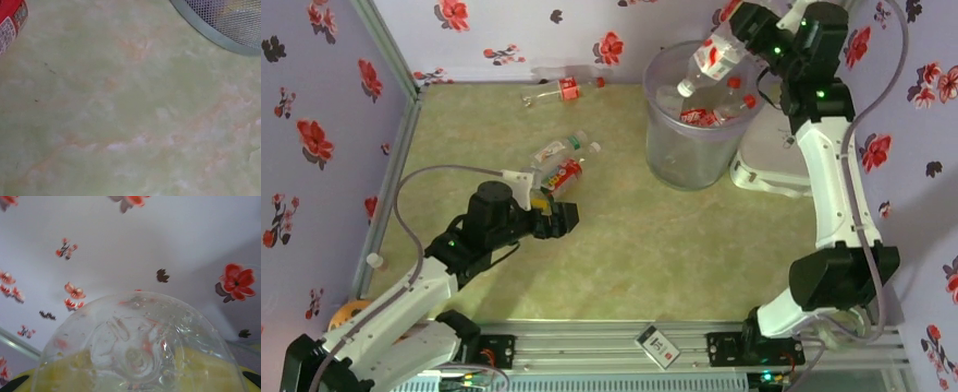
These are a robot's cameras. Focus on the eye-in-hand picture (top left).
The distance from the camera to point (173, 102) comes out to 33.7 cm.
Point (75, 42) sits 32.1 cm from the camera.
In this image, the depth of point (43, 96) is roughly 28.6 cm.
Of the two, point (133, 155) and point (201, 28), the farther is point (201, 28).
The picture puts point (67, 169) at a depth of 26.8 cm.
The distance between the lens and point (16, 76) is 28.5 cm.
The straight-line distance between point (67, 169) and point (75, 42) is 11.6 cm.
